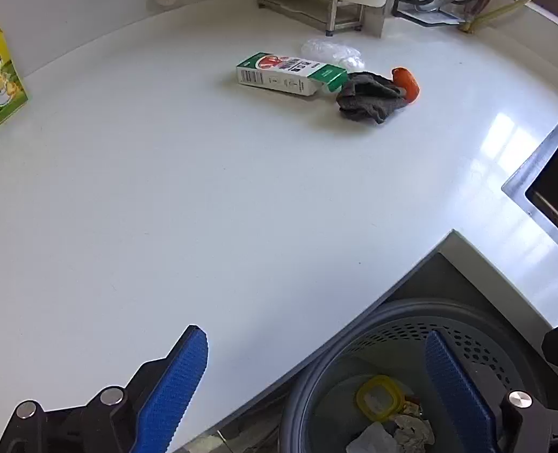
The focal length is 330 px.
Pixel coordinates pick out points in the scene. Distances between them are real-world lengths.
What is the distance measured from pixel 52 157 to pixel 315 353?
356mm

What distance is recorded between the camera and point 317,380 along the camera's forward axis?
251 millimetres

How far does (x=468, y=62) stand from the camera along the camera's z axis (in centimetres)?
47.5

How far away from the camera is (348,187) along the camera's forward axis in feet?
0.925

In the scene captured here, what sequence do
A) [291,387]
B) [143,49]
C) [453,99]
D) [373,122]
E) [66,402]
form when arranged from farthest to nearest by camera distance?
[143,49], [453,99], [373,122], [291,387], [66,402]

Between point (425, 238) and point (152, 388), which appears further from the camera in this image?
point (425, 238)

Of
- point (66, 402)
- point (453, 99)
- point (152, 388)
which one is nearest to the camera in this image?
point (152, 388)

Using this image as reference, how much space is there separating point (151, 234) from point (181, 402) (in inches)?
7.34

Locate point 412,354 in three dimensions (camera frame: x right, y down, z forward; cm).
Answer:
(17.3, 17.0, 38.5)

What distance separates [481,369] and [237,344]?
15.8 centimetres

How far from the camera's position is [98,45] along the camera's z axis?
0.452 m

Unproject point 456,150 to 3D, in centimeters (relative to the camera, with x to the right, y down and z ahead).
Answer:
(19.3, -8.7, 31.9)

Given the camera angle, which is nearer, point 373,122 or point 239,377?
point 239,377

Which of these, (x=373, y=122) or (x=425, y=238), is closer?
(x=425, y=238)

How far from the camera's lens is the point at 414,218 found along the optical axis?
0.862 ft

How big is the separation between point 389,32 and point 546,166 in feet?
1.172

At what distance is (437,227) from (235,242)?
0.554 ft

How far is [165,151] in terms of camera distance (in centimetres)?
31.1

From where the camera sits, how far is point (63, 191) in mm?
285

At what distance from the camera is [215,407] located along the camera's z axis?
7.07 inches

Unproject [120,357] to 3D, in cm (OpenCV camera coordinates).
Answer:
(-11.2, 8.8, 19.6)

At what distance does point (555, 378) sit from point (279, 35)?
60.6 cm

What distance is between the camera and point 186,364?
0.320 ft
